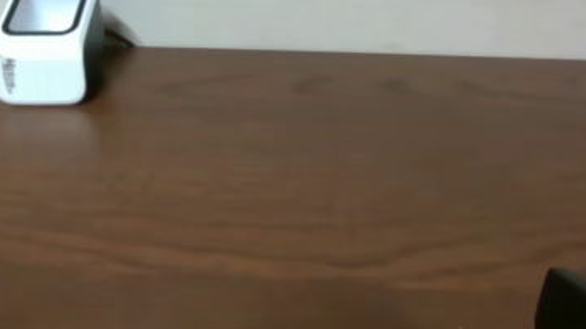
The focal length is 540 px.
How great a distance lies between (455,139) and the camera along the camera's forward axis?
17.92 inches

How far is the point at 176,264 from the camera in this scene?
0.328 metres

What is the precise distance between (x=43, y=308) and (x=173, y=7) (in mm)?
379

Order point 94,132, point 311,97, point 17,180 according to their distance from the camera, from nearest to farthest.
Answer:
point 17,180 < point 94,132 < point 311,97

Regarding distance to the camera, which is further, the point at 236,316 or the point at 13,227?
the point at 13,227

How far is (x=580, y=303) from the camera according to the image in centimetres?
8.8

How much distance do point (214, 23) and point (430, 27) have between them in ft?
0.778

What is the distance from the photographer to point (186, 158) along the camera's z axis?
42.1 cm

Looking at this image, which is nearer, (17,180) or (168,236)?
(168,236)

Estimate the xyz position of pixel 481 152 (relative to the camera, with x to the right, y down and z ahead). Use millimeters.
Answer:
(150, -11, 440)

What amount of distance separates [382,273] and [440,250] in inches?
1.73

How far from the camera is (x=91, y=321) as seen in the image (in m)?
0.290

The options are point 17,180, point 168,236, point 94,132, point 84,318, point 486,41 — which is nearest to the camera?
point 84,318

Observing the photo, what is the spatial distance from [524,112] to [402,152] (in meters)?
0.141

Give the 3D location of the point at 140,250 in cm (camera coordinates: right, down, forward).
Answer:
(-9.7, 5.4, 33.6)

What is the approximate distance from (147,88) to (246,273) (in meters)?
0.268

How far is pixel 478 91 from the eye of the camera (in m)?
0.529

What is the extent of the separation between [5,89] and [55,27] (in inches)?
2.90

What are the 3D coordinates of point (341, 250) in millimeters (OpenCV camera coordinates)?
(30, 54, 343)

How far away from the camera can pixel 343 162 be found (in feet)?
1.386

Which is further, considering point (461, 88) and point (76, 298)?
point (461, 88)

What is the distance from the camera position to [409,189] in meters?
0.395

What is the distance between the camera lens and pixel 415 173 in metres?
0.413
